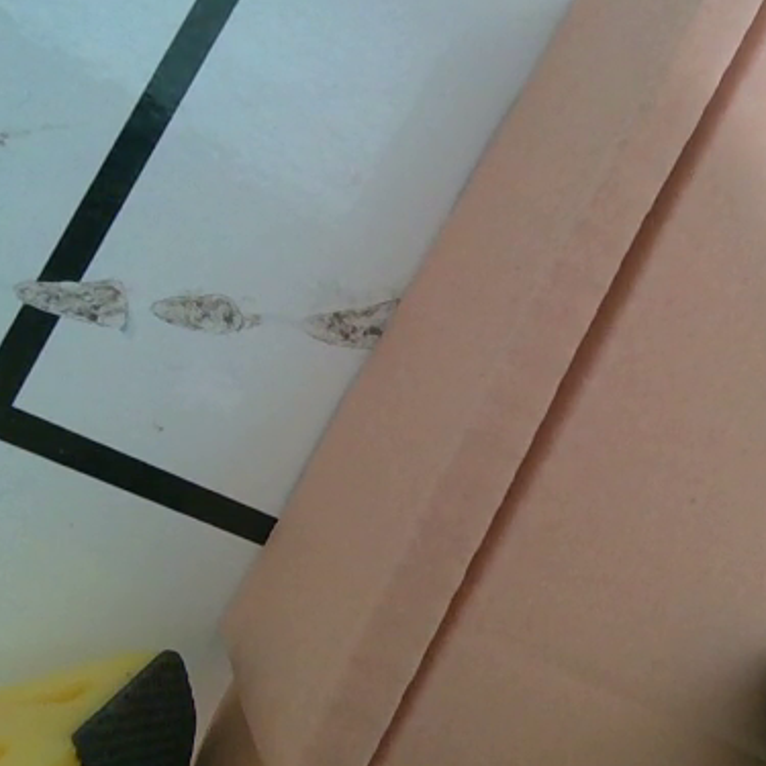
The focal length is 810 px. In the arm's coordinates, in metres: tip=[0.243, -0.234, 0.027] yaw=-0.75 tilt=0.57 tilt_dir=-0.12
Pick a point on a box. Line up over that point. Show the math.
Box: at (740, 372)
Going straight down, the gripper lands at: (482, 690)
Error right in the picture ≈ 0.021 m
Error up in the picture ≈ 0.037 m
Picture right, in the arm's axes = (cos(yaw), sin(yaw)) = (cos(-0.75), sin(-0.75)) = (0.732, -0.682)
Picture up, in the arm's axes = (-sin(yaw), cos(yaw)) = (0.682, 0.732)
Move = error right * picture right + error up * picture up = 0.021 * (0.732, -0.682) + 0.037 * (0.682, 0.732) = (0.041, 0.013) m
New position = tip + move = (0.243, -0.234) + (0.041, 0.013) = (0.284, -0.221) m
Length of the move = sqrt(0.041^2 + 0.013^2) = 0.043 m
Lined up to begin with (within 0.02 m)? 0.043 >= 0.02, so no
